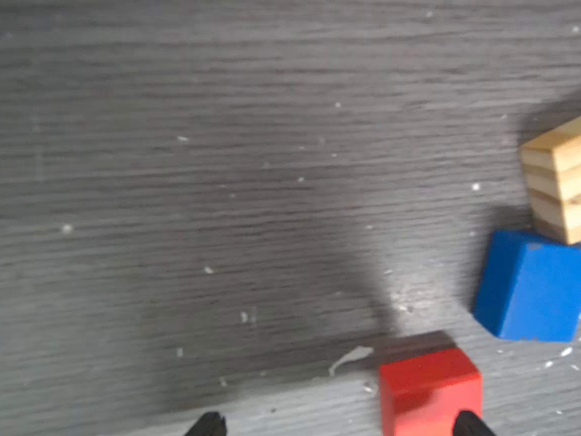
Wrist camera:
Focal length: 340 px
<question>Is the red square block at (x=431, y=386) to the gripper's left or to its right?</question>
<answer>right</answer>
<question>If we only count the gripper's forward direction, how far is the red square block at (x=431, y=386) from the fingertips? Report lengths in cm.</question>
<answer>1.4</answer>
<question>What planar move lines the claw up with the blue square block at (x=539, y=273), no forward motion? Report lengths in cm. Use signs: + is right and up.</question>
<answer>(6.2, 3.4)</answer>
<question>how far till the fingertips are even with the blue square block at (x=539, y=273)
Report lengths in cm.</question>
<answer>2.4</answer>
